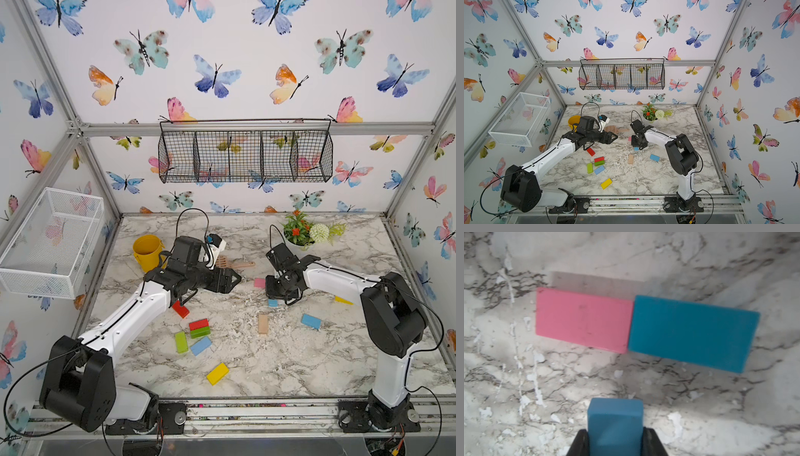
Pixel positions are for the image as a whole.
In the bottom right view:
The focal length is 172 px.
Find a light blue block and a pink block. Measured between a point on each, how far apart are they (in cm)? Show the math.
Light blue block: pixel (614, 445), depth ≈ 9.1 cm
Pink block: pixel (582, 319), depth ≈ 10.2 cm
Gap across the image ≈ 6.6 cm
Depth gap = 10.2 − 9.1 = 1.1 cm
Total distance = √(gap across the image² + depth gap²) = √(6.6² + 1.1²) = 6.7 cm
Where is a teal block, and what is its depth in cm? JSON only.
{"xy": [693, 332], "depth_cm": 8.9}
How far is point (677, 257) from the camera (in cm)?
9.7
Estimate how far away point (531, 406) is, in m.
0.143
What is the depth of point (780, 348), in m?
0.093
